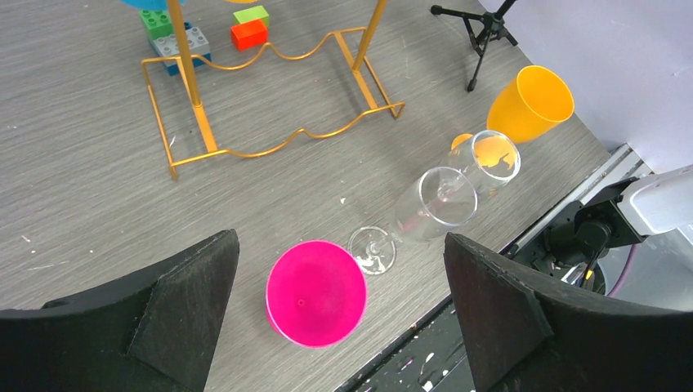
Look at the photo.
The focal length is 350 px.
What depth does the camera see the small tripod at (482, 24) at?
67 cm

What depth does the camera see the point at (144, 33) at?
52 cm

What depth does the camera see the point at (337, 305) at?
35 cm

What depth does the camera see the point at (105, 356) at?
7 cm

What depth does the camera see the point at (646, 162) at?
68 cm

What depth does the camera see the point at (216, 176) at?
47 cm

